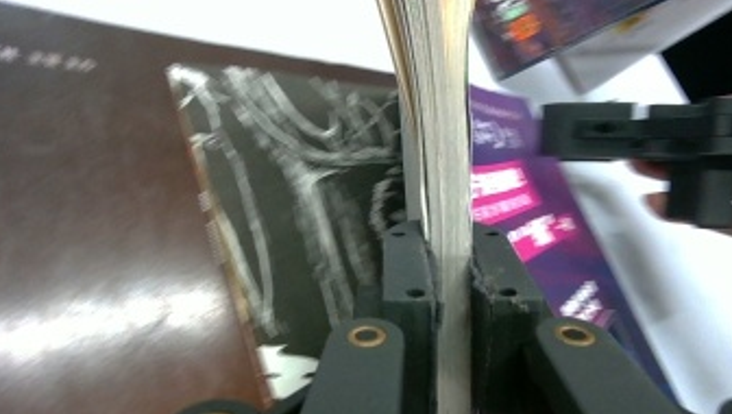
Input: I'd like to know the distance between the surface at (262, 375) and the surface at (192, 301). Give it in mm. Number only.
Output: 25
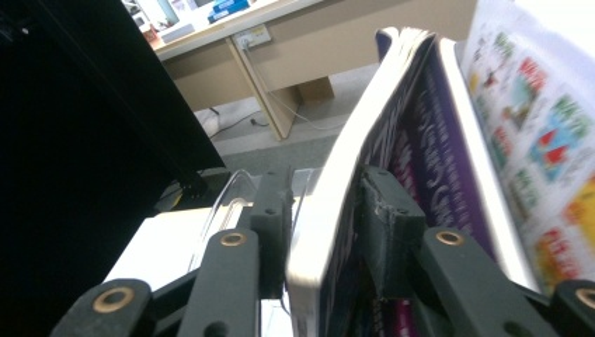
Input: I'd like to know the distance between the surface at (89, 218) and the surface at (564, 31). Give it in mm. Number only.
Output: 1547
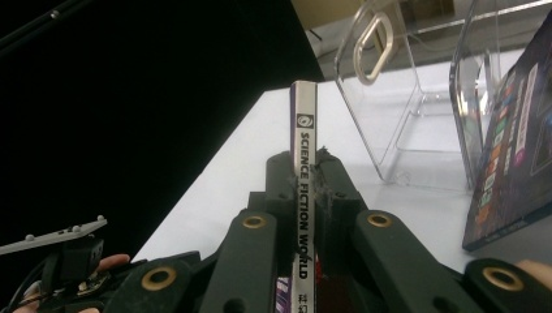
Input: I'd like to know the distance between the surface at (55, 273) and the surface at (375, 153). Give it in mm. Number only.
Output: 301
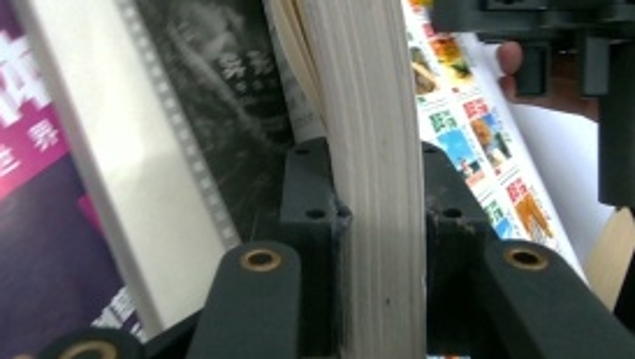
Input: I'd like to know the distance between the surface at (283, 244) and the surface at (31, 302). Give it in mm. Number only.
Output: 46
